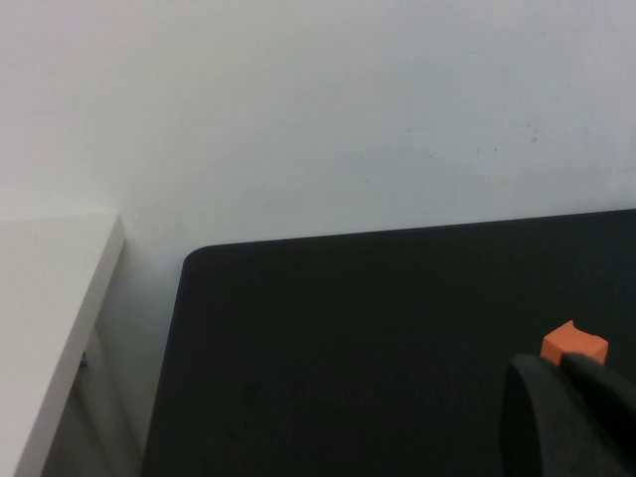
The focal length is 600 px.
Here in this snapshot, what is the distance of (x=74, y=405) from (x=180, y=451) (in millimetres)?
434

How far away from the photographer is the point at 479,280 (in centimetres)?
64.2

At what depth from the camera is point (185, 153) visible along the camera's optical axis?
675mm

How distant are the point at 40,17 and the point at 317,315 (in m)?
0.398

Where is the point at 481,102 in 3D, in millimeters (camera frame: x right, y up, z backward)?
(173, 152, -652)

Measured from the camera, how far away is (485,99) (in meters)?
0.650

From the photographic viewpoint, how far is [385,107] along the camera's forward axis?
0.651 metres

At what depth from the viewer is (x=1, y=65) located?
24.24 inches

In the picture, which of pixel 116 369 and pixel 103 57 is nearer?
pixel 103 57

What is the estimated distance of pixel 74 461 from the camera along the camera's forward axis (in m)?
0.914

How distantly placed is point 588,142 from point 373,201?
24.8 centimetres

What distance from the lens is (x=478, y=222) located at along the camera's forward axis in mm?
738

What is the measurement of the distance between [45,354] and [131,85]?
284 millimetres

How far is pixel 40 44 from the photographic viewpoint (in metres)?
0.606

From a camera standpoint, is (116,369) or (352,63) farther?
(116,369)

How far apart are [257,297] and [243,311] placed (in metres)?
0.026

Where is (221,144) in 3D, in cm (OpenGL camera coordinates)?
(-11.0, 11.1, -67.0)

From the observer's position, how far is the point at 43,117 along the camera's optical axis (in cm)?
64.8

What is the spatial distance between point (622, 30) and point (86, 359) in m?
0.731

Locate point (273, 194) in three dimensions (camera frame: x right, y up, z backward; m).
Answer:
(-0.055, 0.059, -0.705)
